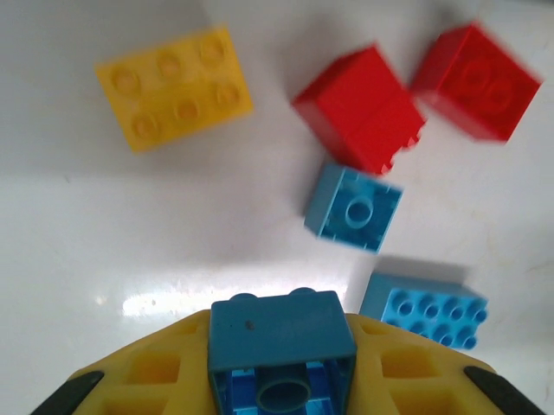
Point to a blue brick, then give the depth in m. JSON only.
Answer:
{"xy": [281, 333], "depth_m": 0.072}

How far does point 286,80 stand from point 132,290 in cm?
11.7

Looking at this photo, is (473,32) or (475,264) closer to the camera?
(473,32)

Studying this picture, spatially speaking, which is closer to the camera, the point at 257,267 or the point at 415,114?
the point at 415,114

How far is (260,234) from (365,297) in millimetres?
70

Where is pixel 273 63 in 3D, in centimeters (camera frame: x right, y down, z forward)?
(-0.2, -6.1, 14.5)

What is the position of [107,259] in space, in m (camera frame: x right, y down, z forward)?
(-0.074, 0.023, 0.148)

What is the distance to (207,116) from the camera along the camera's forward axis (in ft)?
0.411

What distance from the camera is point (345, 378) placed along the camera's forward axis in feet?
0.200

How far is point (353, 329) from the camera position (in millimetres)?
81

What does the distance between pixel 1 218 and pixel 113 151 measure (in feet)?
0.168

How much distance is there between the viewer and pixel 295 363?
68mm

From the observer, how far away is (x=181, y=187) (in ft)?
0.486

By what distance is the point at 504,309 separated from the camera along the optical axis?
21.6 cm

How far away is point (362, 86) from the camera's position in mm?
125

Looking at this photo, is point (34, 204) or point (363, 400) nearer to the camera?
point (363, 400)

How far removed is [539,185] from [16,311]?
0.278 m

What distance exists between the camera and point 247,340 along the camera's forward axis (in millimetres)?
71
